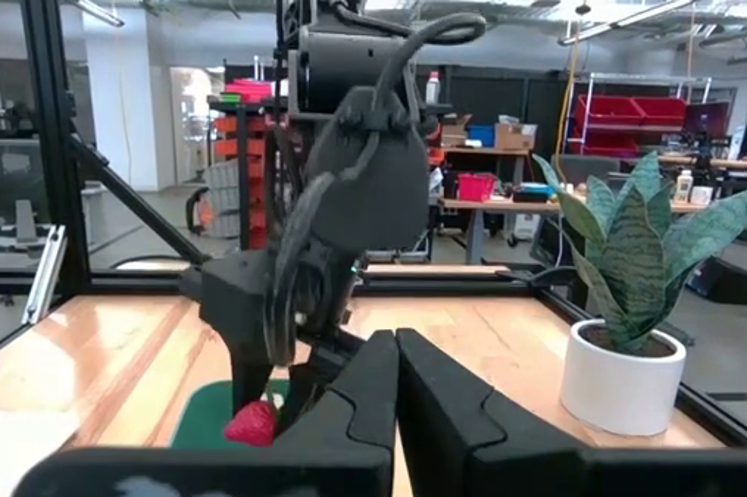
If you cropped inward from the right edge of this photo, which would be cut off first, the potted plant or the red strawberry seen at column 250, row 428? The potted plant
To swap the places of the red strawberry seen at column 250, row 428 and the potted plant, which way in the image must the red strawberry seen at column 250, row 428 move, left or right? Right
